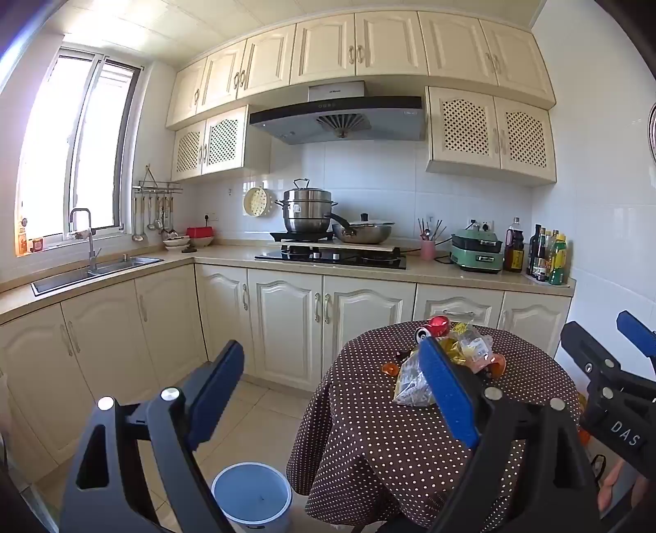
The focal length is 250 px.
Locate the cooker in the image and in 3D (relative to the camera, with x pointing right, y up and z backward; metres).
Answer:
(477, 252), at (0.643, 0.090, -0.979)

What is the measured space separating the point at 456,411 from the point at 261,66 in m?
1.686

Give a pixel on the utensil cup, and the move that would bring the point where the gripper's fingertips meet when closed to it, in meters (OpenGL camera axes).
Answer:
(427, 249), offset (0.524, 0.164, -1.175)

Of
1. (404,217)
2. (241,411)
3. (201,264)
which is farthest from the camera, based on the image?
(404,217)

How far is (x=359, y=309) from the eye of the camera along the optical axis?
107.6 centimetres

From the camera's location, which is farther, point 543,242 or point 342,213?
point 342,213

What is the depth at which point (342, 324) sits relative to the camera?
3.662ft

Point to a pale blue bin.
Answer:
[252,495]

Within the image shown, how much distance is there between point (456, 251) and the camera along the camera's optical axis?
1.108 m

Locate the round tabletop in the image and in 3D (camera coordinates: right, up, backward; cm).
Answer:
(410,430), at (11.9, -23.7, -31.6)

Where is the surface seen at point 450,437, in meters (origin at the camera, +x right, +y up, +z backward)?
(0.178, -0.245, -0.289)

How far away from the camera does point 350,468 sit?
11.96 inches

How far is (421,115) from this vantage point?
3.052 feet

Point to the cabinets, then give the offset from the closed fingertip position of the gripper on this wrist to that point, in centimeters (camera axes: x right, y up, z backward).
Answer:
(286, 323), offset (-21.7, -21.1, -107.6)

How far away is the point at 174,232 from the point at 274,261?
108.5 centimetres

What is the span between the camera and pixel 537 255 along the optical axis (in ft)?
3.001

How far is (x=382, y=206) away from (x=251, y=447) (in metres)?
1.478

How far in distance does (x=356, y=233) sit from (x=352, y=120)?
1.957 feet

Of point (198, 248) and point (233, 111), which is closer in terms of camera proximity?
point (233, 111)

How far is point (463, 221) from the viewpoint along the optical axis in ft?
4.377

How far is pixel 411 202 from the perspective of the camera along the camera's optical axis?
4.643 ft

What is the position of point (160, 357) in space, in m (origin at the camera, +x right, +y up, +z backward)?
(-0.914, -0.452, -1.074)
